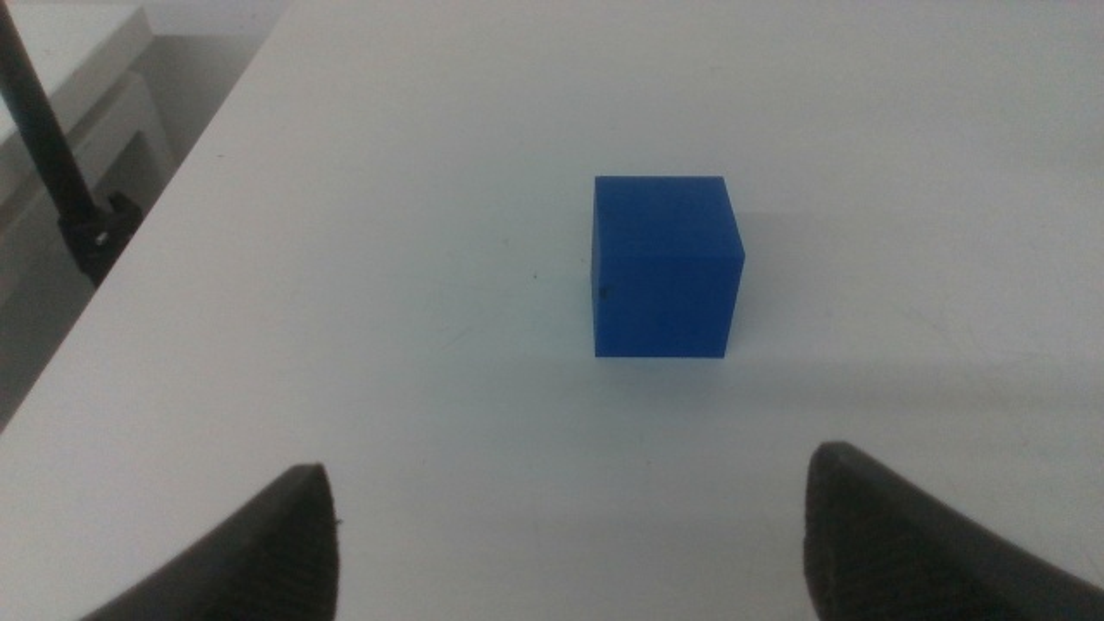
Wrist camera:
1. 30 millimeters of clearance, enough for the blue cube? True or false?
false
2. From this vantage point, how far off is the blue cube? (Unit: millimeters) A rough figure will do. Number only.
257
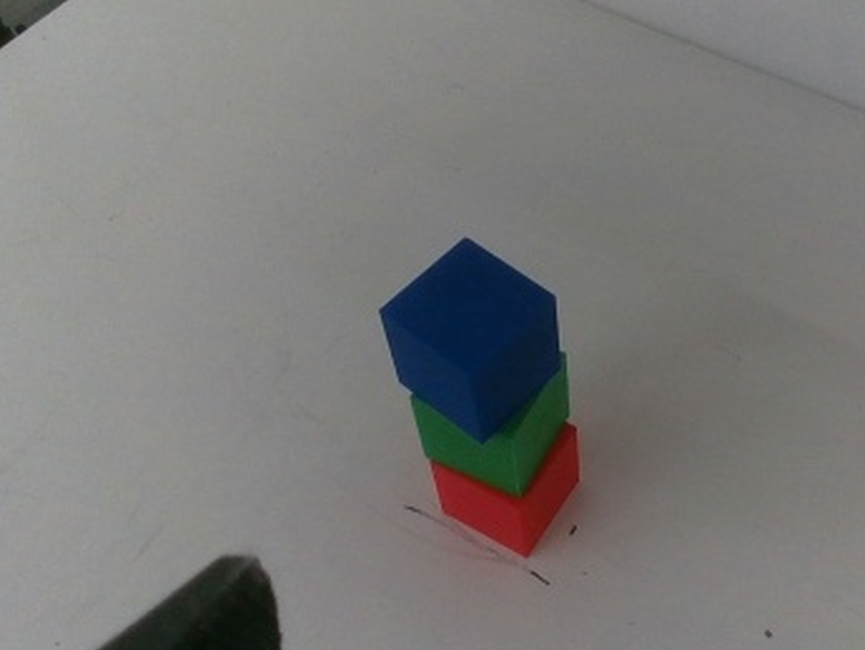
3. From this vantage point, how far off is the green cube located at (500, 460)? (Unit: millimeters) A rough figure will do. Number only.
481
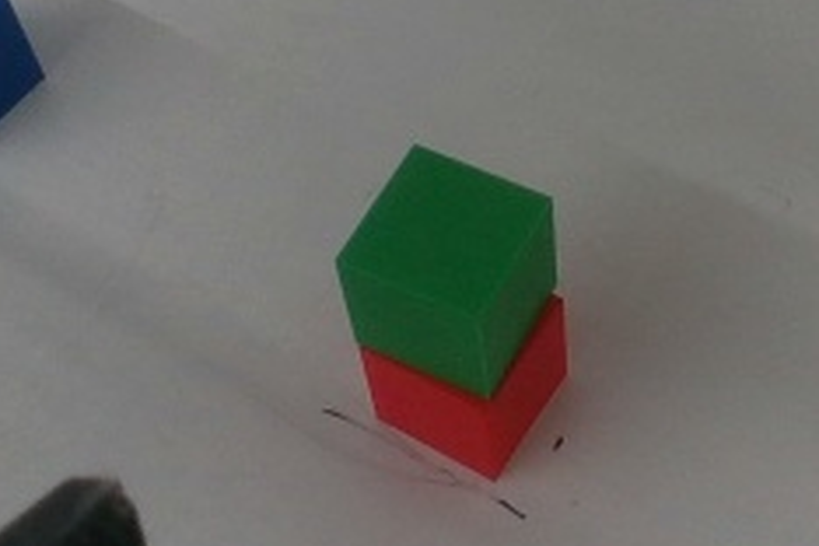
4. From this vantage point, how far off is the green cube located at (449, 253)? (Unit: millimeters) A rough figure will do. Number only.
472
